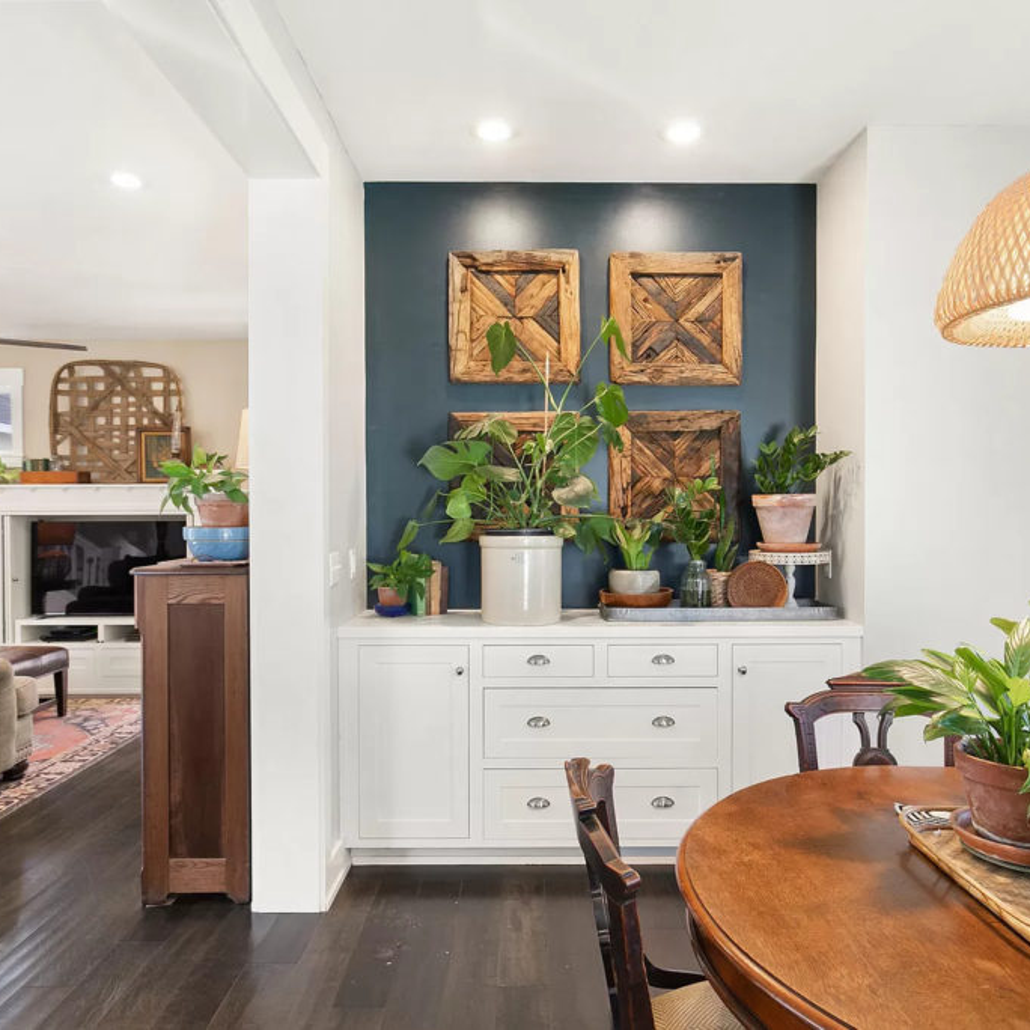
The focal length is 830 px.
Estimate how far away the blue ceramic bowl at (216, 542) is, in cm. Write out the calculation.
Opposite edges: (185, 544), (249, 544)
Actual span ≈ 21.6 cm
Span in pixels = 249 - 185 = 64 px
Depth = focal length * actual span / span in pixels = 830 * 21.6 / 64 = 280.1 cm
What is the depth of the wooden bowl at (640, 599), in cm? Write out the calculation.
Opposite edges: (599, 600), (672, 596)
Actual span ≈ 27.7 cm
Span in pixels = sqrt((672 - 599)^2 + (600 - 596)^2) = 73 px
Depth = focal length * actual span / span in pixels = 830 * 27.7 / 73 = 314.9 cm
